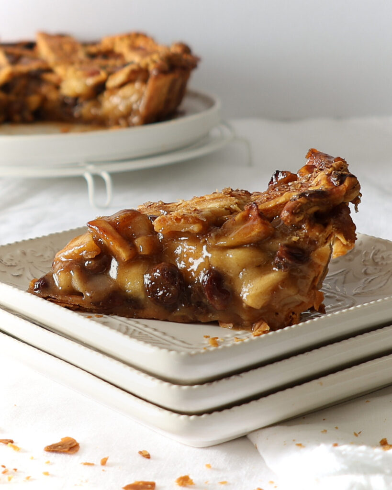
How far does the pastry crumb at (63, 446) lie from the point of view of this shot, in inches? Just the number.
14.2
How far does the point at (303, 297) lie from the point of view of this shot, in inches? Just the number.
15.2
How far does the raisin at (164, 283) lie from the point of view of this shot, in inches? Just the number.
15.4
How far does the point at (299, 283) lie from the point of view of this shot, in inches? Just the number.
15.1
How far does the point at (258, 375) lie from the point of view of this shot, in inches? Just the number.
13.8
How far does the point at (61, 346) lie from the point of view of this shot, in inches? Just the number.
14.8
